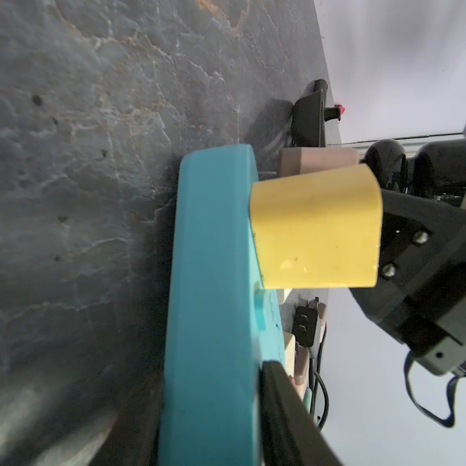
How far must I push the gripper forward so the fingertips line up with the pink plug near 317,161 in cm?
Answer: 6.5cm
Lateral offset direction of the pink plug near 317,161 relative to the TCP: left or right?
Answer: right
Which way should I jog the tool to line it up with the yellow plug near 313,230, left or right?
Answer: right
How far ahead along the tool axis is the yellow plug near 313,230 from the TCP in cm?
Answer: 1.2cm
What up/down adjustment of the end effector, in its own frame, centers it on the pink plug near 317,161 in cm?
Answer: up 5.8cm
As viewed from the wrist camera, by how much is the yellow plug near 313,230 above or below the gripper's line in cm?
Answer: up 5.0cm
